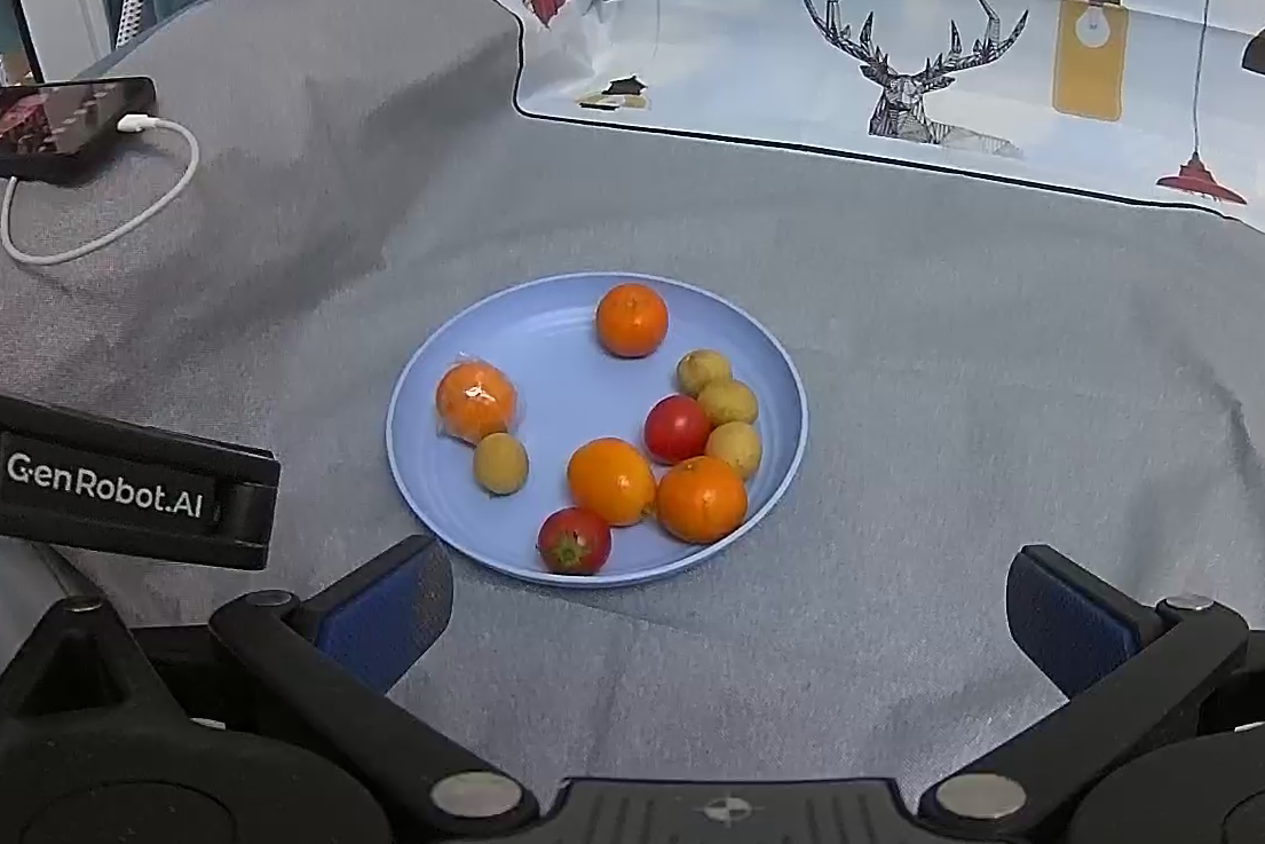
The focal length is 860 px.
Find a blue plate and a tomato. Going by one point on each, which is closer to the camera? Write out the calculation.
Blue plate: pixel (522, 334), depth ≈ 45.2 cm
Tomato: pixel (575, 539), depth ≈ 33.5 cm
Compare the depths: 33.5 < 45.2
Closer to the camera: tomato
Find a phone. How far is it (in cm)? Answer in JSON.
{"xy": [36, 127], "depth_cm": 30.9}
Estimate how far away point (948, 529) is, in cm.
37.5
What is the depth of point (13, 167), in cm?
29.4
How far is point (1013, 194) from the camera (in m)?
0.59
